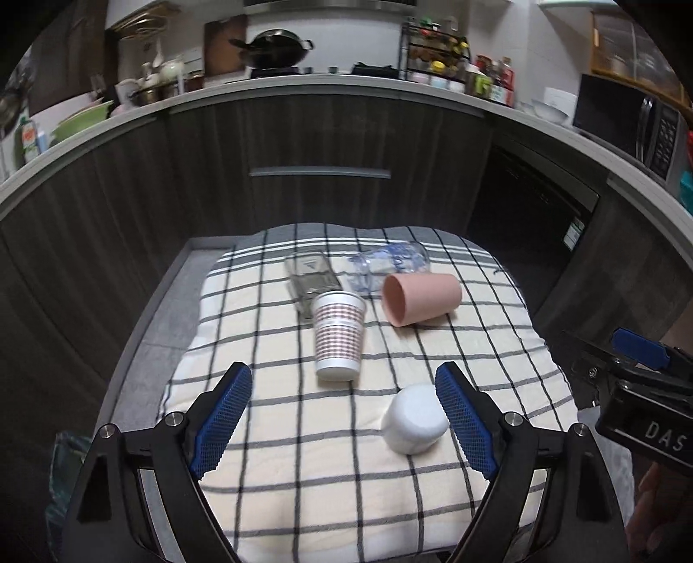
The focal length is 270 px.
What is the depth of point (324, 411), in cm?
28.9
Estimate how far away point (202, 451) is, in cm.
6.3
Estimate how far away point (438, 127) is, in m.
0.862
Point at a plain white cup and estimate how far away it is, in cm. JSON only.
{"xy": [415, 421], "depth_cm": 22.2}
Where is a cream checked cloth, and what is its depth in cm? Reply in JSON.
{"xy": [306, 483], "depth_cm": 22.4}
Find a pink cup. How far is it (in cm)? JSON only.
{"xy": [412, 298], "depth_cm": 34.0}
